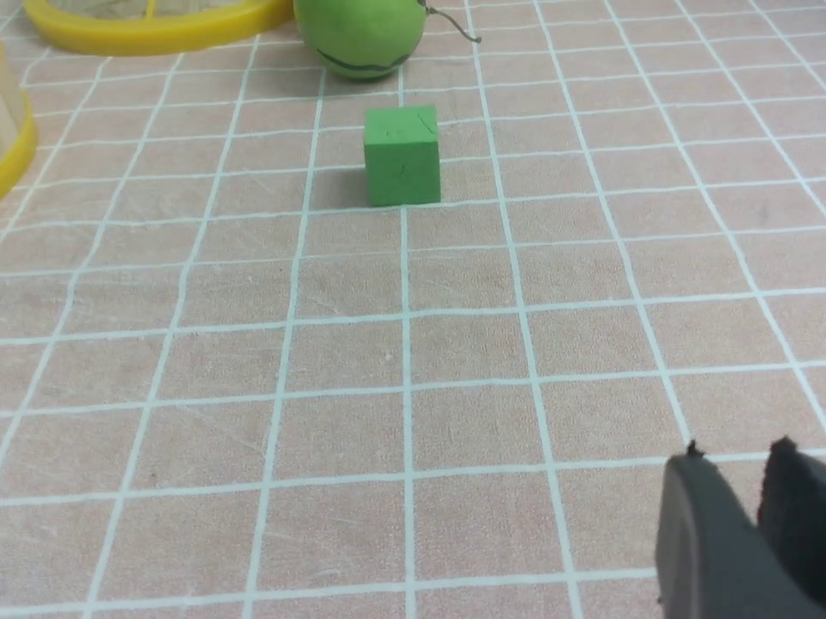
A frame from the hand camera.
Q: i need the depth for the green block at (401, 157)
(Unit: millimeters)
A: About 368 millimeters from the camera.
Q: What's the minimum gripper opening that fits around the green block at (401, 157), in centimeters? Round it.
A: It measures about 4 centimeters.
